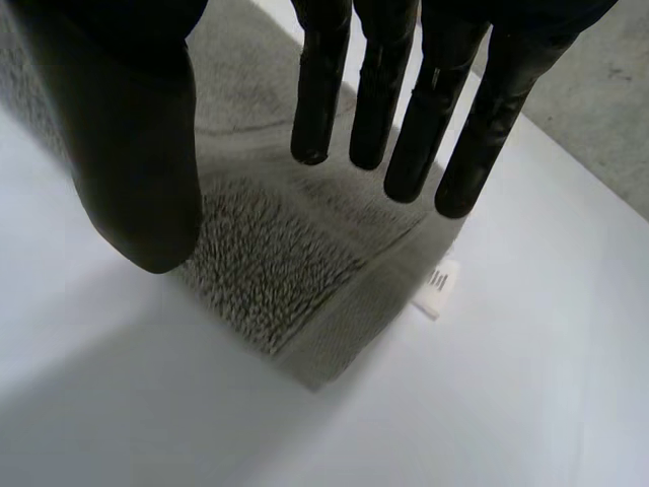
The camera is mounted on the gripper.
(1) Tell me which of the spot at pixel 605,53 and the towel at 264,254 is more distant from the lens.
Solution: spot at pixel 605,53
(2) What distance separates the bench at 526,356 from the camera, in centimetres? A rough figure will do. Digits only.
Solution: 21
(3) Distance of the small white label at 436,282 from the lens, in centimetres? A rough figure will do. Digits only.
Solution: 21
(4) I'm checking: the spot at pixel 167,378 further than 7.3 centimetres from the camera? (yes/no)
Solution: Yes
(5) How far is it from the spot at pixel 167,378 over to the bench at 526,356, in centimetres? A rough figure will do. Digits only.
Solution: 18
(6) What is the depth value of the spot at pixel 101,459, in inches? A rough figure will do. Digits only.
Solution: 4
